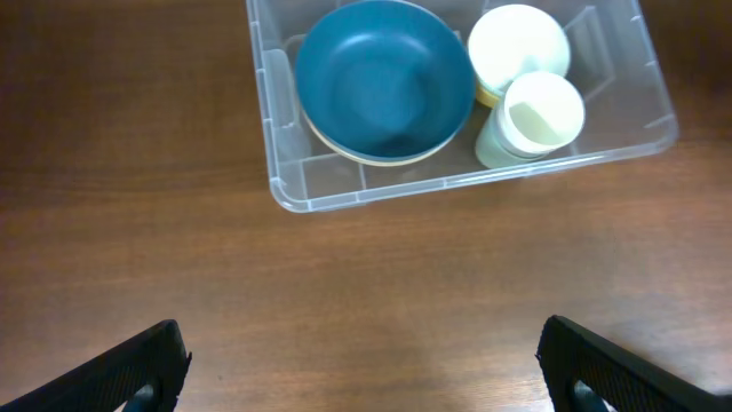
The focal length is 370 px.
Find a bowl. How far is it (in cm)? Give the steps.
Position in the image: (384, 74)
Edge pixels: (304, 109), (466, 55)
Size in the image = sqrt((466 - 304)^2 + (109 - 55)^2) = 171 px
True size ≈ 20.0 cm
Depth = focal length * true size / size in the image = 370 * 20.0 / 171 = 43.3 cm
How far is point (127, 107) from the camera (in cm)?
47.6
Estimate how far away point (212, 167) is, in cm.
46.6
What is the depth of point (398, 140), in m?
0.444
